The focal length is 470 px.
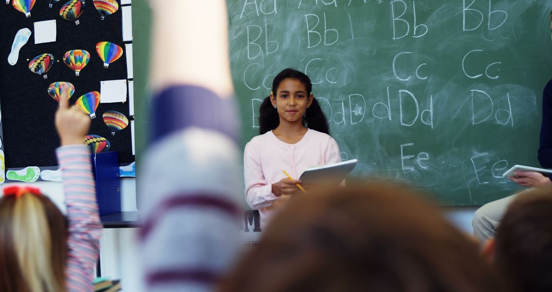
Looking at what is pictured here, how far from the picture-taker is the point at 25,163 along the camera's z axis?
3.54 metres

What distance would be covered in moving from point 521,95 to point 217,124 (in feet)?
9.53

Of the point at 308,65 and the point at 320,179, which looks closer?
the point at 320,179

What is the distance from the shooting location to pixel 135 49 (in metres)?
3.15

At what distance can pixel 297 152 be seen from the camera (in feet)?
7.91

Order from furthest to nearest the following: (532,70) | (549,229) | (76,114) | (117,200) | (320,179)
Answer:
(117,200)
(532,70)
(320,179)
(76,114)
(549,229)

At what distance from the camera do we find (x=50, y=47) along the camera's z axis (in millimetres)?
3506

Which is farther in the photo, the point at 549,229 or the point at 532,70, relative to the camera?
the point at 532,70

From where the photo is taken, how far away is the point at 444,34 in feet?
9.21

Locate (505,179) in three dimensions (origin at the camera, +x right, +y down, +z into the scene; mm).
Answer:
(1345, 196, 2730)

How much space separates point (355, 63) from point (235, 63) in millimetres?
778

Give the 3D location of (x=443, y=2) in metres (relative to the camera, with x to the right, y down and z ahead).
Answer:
(1.01, -0.86, 2.80)

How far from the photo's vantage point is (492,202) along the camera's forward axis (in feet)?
7.72

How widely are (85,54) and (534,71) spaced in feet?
9.86

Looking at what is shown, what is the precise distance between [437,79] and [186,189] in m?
2.83

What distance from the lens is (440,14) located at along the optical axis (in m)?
2.81

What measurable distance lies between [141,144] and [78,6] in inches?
46.3

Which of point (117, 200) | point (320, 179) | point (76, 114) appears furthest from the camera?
point (117, 200)

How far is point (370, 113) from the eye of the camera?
9.50 ft

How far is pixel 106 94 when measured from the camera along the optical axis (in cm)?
336

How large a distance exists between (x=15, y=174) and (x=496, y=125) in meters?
3.39

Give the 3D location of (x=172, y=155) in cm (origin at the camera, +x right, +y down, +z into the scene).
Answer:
(-5, 0, 21)

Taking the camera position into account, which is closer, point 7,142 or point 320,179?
point 320,179
